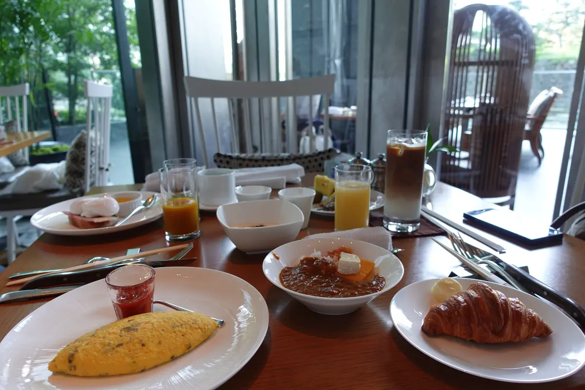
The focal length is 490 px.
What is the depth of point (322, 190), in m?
0.933
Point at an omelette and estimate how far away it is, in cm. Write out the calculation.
Pixel: (134, 343)
Endpoints: (48, 366), (214, 322)
Span in pixels = √((214 - 48)² + (366 - 322)²) = 172 px
Physical span ≈ 16.4 cm
Distance = focal length × physical span / span in pixels = 490 × 16.4 / 172 = 46.7 cm
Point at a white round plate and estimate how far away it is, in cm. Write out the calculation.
Pixel: (65, 228)
Endpoints: (30, 223), (161, 212)
Span in pixels = √((161 - 30)² + (223 - 212)²) = 131 px
Physical span ≈ 22.5 cm
Distance = focal length × physical span / span in pixels = 490 × 22.5 / 131 = 84.2 cm
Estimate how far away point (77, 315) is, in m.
0.539
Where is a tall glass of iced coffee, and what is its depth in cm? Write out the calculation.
Pixel: (403, 179)
Endpoints: (401, 231), (407, 131)
Span in pixels = √((407 - 401)² + (231 - 131)²) = 100 px
Physical span ≈ 16.1 cm
Distance = focal length × physical span / span in pixels = 490 × 16.1 / 100 = 78.9 cm
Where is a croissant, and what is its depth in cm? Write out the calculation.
Pixel: (485, 317)
Endpoints: (427, 313), (552, 330)
Span in pixels = √((552 - 427)² + (330 - 313)²) = 126 px
Physical span ≈ 12.3 cm
Distance = focal length × physical span / span in pixels = 490 × 12.3 / 126 = 47.8 cm
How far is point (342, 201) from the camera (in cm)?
76.5
